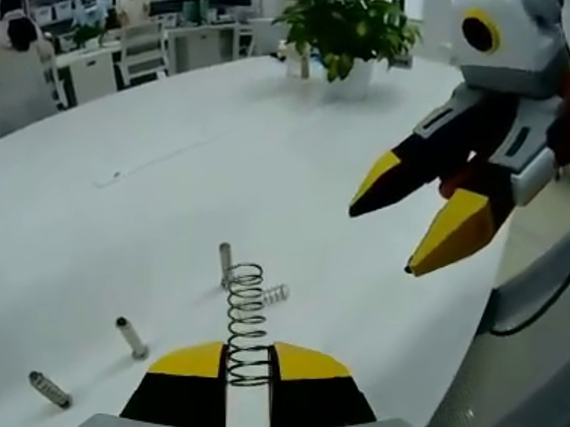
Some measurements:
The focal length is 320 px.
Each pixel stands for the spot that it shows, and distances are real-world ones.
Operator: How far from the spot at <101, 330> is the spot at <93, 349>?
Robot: 1.0 in
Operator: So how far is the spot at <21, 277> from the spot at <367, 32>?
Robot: 34.1 in
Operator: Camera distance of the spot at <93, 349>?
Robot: 10.0 in
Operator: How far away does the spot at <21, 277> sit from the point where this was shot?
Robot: 12.2 in
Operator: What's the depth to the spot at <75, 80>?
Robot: 85.1 in
